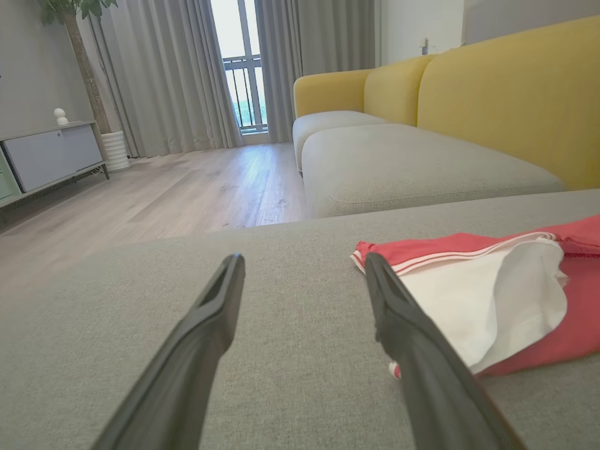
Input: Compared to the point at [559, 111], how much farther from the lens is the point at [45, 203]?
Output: 142.5 centimeters
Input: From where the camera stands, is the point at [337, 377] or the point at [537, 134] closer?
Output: The point at [337, 377]
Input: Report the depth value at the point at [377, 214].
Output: 44.9 centimeters
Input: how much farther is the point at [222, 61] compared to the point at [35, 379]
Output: 313.3 centimeters
